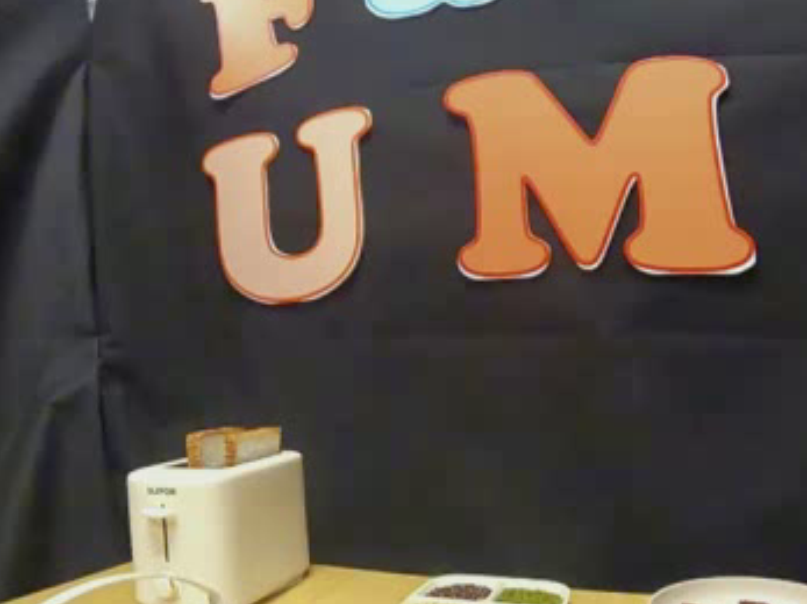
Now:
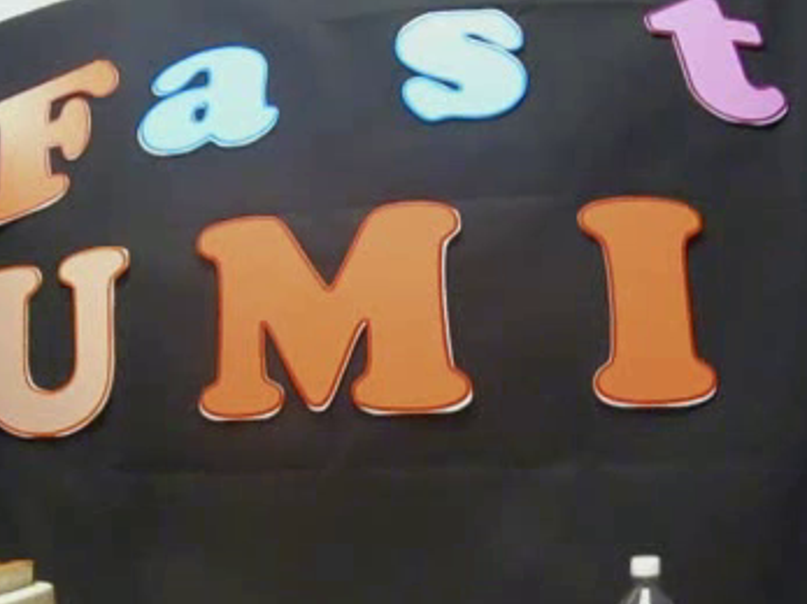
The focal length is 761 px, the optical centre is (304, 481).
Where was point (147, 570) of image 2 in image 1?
[405, 437]
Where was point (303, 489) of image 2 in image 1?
[574, 353]
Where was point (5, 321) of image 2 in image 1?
[243, 189]
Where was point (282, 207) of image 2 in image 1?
[532, 62]
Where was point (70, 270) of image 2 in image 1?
[309, 134]
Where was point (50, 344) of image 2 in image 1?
[292, 209]
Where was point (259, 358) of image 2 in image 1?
[522, 215]
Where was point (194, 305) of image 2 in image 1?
[446, 163]
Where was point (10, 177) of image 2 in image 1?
[233, 50]
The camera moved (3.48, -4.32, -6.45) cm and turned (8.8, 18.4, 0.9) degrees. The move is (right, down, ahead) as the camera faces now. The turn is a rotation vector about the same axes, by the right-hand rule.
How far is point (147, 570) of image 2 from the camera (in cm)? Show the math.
Same point in image 1: (405, 437)
Lens distortion: too large to triangulate
Depth ≈ 100.6 cm
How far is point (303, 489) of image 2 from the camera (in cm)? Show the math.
Same point in image 1: (574, 353)
Lens distortion: too large to triangulate
Depth ≈ 95.1 cm
